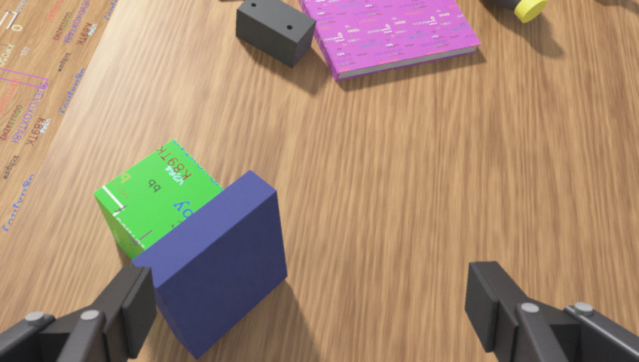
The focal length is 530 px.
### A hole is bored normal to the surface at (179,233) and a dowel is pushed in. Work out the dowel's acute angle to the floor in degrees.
approx. 75°

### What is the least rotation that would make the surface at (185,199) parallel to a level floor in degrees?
approx. 0°

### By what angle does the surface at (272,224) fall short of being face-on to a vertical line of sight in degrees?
approx. 75°

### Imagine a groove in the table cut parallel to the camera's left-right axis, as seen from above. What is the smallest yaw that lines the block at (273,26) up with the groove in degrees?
approx. 30°

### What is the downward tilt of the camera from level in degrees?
approx. 61°

